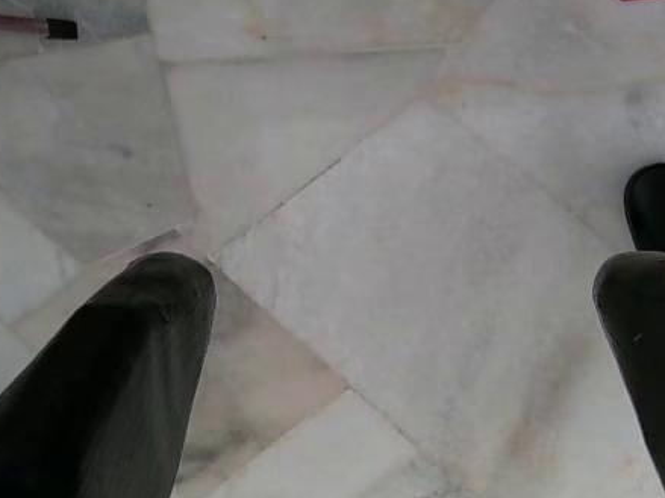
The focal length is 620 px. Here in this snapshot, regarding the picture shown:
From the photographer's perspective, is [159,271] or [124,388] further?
[159,271]

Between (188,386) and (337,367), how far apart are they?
0.664 meters

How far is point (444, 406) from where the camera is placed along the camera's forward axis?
709 millimetres

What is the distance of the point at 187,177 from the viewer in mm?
767

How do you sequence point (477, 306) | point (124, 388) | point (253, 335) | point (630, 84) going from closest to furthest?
1. point (124, 388)
2. point (630, 84)
3. point (477, 306)
4. point (253, 335)

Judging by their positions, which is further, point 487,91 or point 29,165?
point 29,165

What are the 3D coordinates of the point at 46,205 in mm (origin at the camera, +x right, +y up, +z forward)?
(-388, 60, 859)

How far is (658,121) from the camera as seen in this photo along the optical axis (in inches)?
22.95

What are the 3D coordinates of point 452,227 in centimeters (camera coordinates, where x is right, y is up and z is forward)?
(13.1, 2.3, 66.6)

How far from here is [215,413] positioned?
32.35 inches

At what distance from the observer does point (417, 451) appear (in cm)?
73.2

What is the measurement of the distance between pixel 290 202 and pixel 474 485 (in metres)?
0.395

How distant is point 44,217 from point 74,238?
56mm

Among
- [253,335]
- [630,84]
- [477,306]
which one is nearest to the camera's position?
[630,84]

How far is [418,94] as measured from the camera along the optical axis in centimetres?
65.1

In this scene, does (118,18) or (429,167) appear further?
(118,18)

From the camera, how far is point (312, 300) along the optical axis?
73.9 centimetres

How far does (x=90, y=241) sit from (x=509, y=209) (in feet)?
1.803

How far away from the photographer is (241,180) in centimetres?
74.1

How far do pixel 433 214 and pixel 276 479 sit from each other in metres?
0.407

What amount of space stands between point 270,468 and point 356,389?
0.172 metres

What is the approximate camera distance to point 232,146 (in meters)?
0.737

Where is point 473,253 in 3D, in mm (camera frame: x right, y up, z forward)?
(154, -5, 664)
